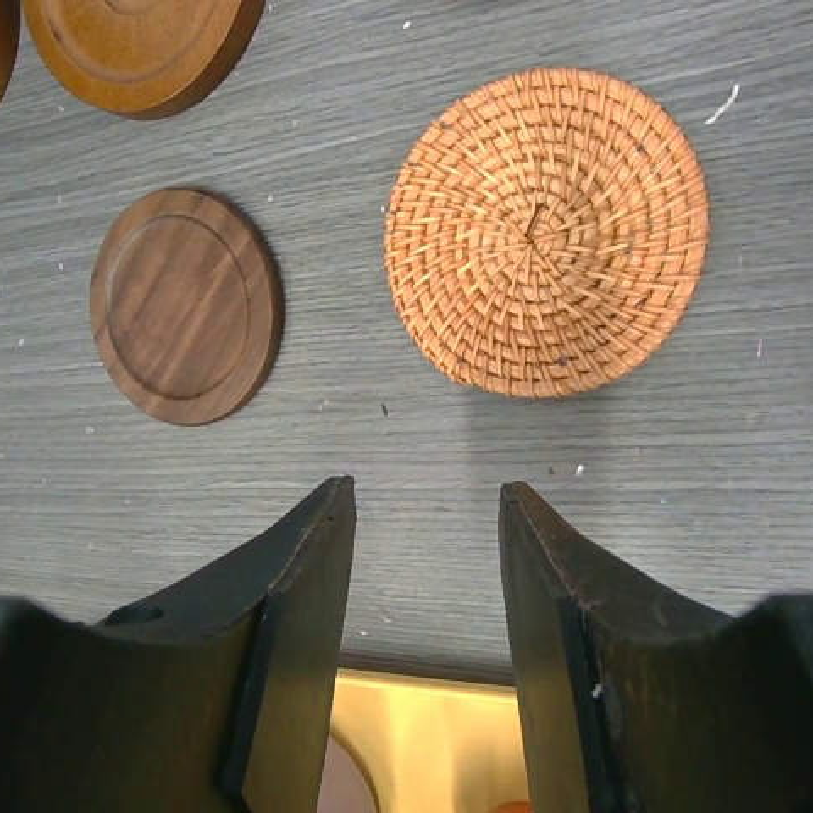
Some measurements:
Query: Not the length, the width: how wide is the woven orange-brown coaster near <547, 237>? No need to be exact.
Result: roughly 10 cm
Query: How far is the dark walnut coaster near <185, 287> from me, looking through this camera? No need to be exact.
Result: Looks like 25 cm.
